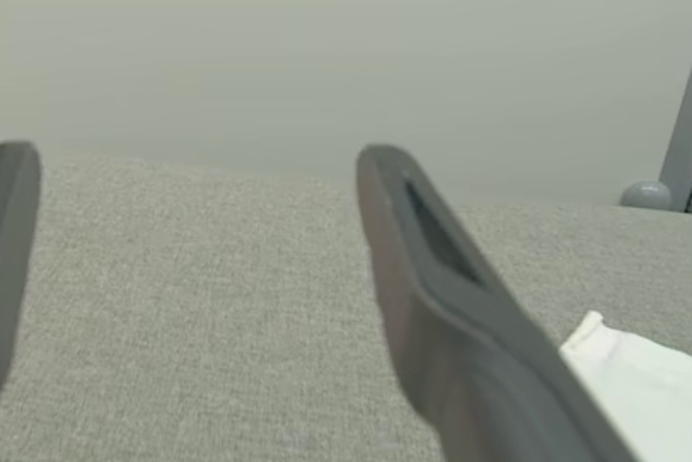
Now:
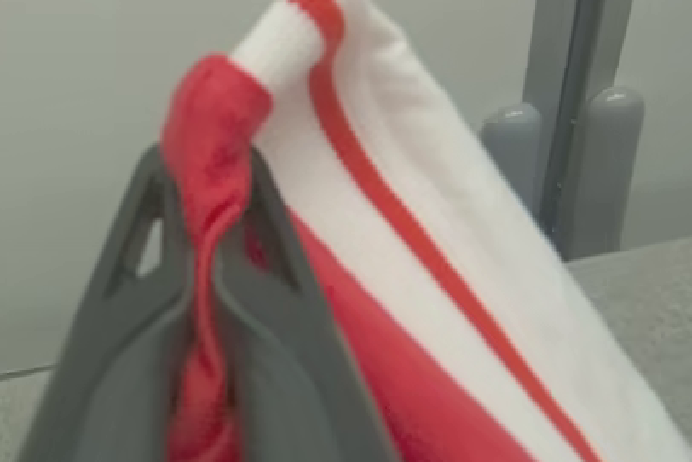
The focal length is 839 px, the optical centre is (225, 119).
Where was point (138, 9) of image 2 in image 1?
[398, 37]
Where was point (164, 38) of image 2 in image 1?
[409, 61]
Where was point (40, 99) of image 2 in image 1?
[315, 82]
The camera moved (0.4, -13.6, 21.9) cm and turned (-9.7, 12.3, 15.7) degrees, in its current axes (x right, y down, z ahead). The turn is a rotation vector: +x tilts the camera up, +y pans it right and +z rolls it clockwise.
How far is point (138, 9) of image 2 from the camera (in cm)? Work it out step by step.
Same point in image 1: (398, 37)
Lens distortion: small
Without the rotation = (398, 37) rotated by (9.7, -12.3, -15.7) degrees = (171, -127)
Parallax in y = -127 - 9 = -136 px
Pixels from centre = -127 - 119 = -246 px
Depth = (focal length * move down - pixels from centre * move ahead) / parallax = (839 * (-13.6) - (-246) * 21.9) / (-136) = (-11410.4 - (-5387.4)) / (-136) = -6023 / (-136) = 44.3 cm
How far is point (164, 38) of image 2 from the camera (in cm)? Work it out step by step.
Same point in image 1: (409, 61)
Lens distortion: small
Without the rotation = (409, 61) rotated by (9.7, -12.3, -15.7) degrees = (188, -105)
Parallax in y = -105 - 38 = -143 px
Pixels from centre = -105 - 119 = -224 px
Depth = (focal length * move down - pixels from centre * move ahead) / parallax = (839 * (-13.6) - (-224) * 21.9) / (-143) = (-11410.4 - (-4905.6)) / (-143) = -6504.8 / (-143) = 45.5 cm
